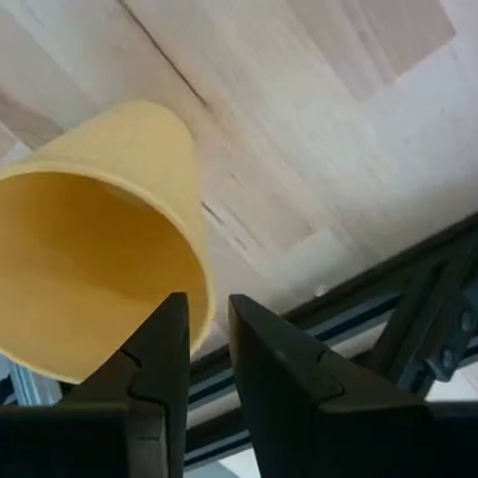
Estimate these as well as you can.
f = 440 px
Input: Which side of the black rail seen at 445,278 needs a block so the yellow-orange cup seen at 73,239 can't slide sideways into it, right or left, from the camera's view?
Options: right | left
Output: left
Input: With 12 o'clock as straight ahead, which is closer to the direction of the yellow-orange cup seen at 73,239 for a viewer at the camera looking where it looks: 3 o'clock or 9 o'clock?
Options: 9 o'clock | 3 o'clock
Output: 9 o'clock
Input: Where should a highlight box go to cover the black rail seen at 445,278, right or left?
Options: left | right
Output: right
